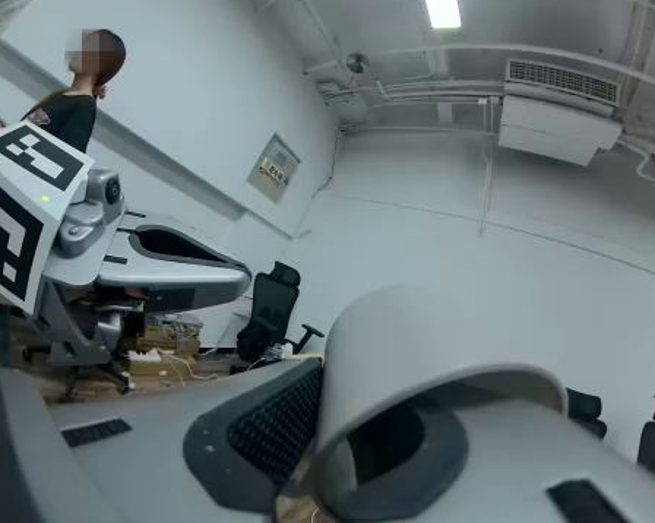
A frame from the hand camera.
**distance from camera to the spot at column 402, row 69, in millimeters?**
Roughly 1638 mm from the viewpoint.

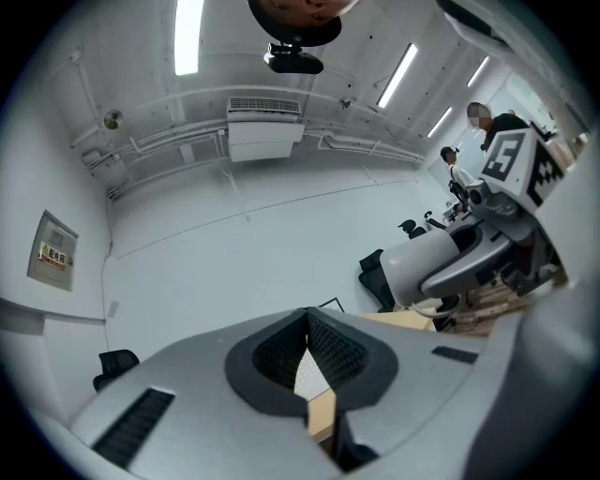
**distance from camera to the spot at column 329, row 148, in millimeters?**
Roughly 2013 mm from the viewpoint.

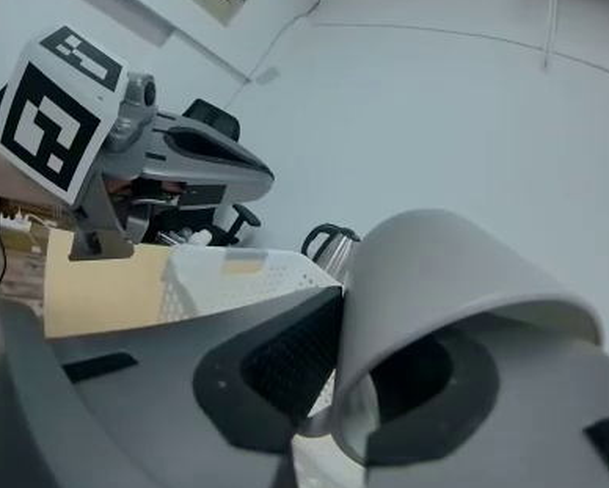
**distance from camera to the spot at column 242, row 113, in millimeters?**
Roughly 1633 mm from the viewpoint.

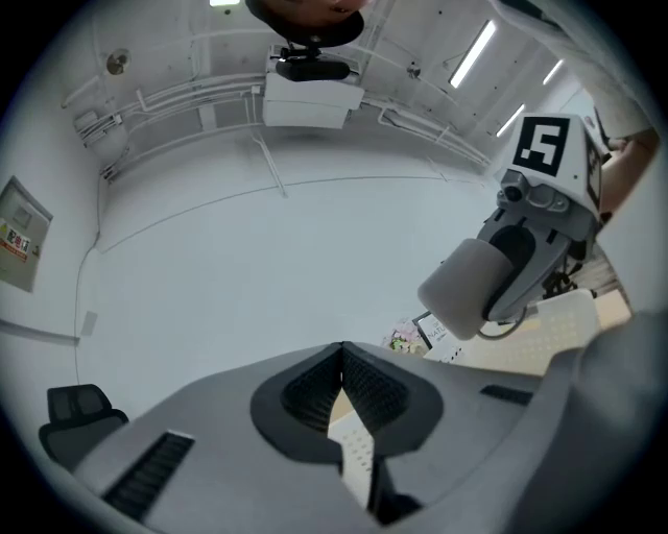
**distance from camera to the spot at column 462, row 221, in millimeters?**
Roughly 1692 mm from the viewpoint.

